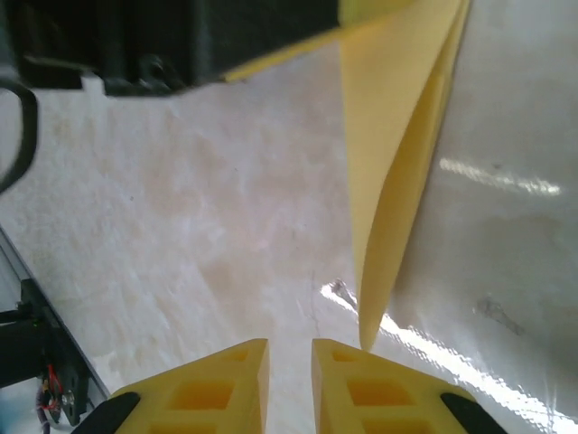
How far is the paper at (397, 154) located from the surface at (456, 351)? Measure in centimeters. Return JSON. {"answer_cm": 6.6}
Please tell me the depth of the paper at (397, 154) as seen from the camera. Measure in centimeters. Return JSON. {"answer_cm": 11.7}
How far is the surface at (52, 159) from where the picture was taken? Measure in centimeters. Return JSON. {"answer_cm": 35.2}
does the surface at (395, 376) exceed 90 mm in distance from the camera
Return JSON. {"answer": false}
